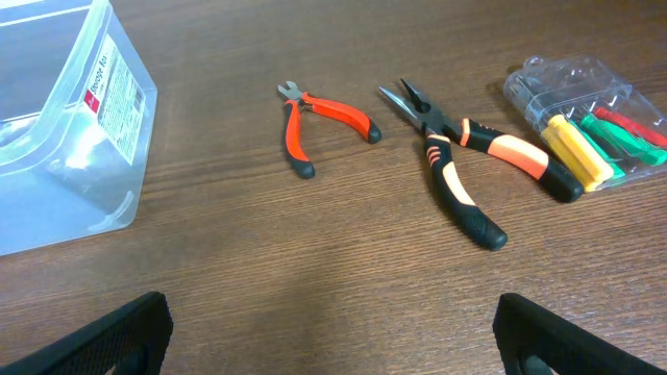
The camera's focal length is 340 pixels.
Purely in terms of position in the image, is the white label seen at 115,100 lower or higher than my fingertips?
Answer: higher
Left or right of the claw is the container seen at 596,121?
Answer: right
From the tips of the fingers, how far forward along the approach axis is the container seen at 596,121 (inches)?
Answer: 6.4
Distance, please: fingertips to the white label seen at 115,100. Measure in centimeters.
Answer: 24.4
